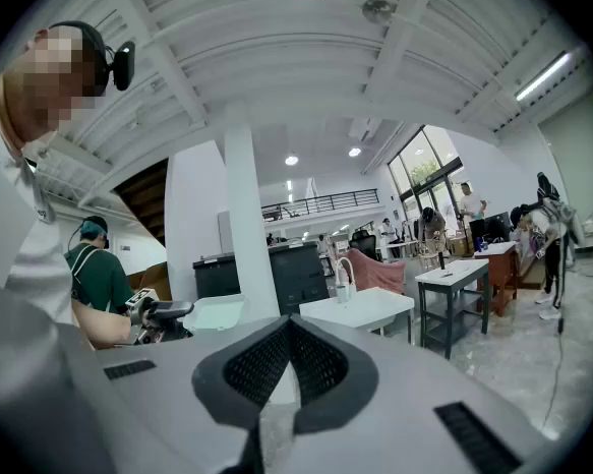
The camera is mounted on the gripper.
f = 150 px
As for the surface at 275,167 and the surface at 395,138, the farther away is the surface at 275,167.
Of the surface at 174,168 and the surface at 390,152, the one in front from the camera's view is the surface at 174,168.
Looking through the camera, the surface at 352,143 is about 6.0 m away.
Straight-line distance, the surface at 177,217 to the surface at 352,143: 7.1 m.
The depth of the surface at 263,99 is 1.2 m.
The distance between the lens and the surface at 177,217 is 1.4 m.
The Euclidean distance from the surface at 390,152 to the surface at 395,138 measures 0.9 m.
